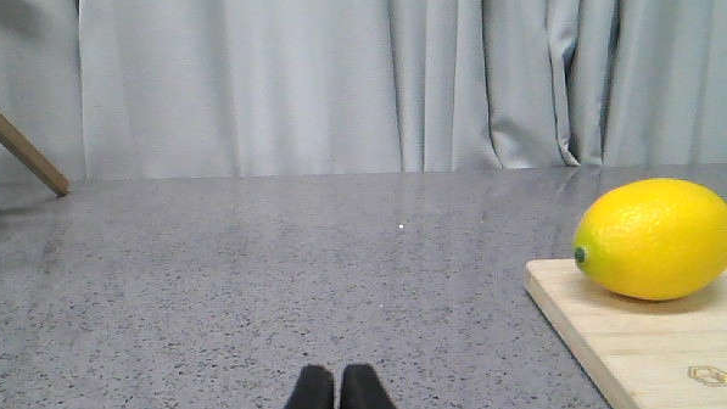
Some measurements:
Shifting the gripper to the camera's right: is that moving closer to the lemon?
yes

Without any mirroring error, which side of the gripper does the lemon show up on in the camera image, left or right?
right

